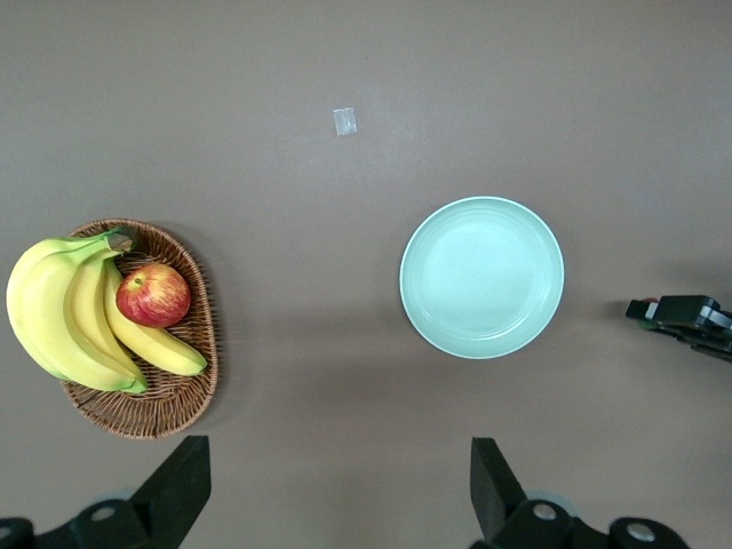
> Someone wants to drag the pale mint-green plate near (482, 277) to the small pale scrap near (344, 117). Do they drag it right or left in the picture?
left
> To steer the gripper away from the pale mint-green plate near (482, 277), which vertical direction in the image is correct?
down
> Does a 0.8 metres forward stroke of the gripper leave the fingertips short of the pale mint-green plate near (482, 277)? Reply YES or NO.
NO
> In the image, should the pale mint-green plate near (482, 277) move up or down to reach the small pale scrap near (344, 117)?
up
